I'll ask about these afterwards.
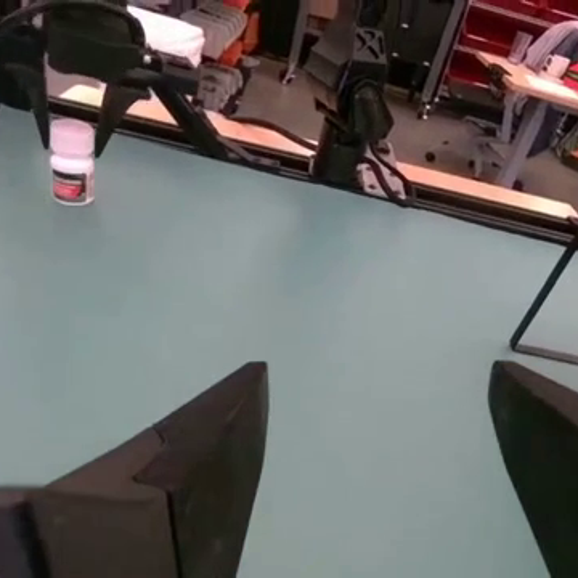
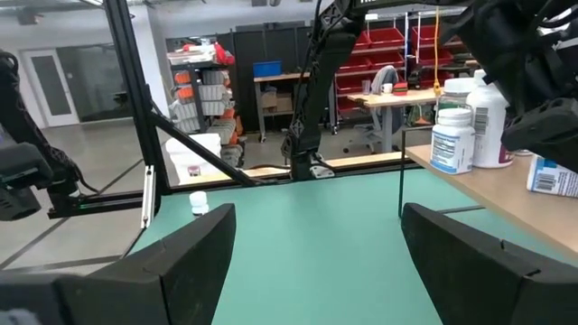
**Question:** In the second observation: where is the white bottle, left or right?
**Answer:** right

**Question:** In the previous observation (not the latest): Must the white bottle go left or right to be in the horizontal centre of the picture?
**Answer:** right

